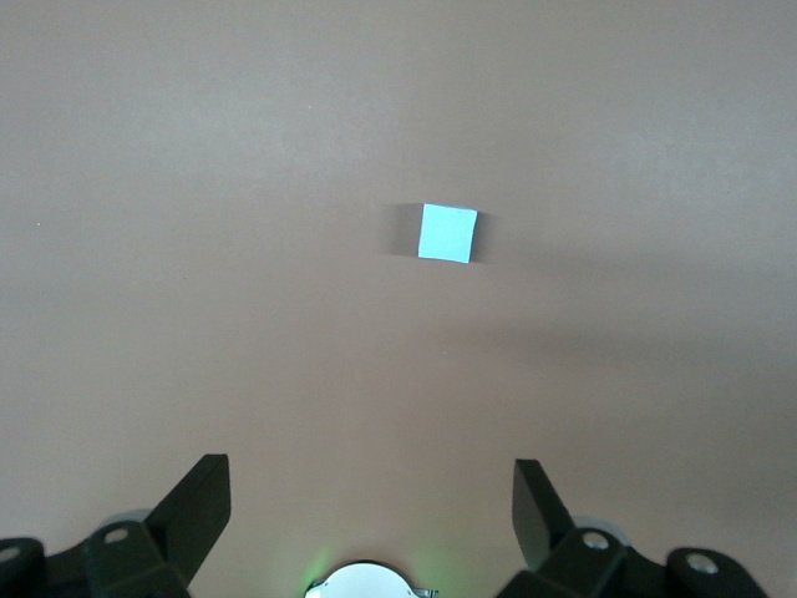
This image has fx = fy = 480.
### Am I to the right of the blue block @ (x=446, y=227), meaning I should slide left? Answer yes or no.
no

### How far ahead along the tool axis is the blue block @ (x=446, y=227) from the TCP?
38.6 cm

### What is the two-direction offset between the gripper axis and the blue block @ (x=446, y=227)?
5.9 cm to the right and 11.5 cm up

